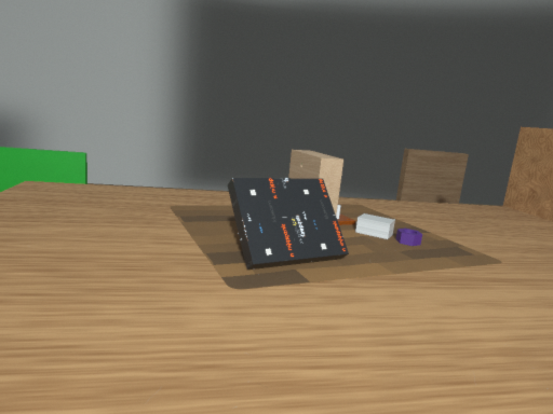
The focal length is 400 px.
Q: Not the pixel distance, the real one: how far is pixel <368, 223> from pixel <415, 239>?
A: 8.8 cm
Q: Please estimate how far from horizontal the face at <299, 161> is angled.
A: 90°
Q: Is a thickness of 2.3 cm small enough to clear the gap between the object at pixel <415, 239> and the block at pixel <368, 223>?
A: no
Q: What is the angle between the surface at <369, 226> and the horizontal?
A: 89°
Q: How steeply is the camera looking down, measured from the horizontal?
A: 13°
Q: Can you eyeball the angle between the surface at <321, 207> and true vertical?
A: 41°
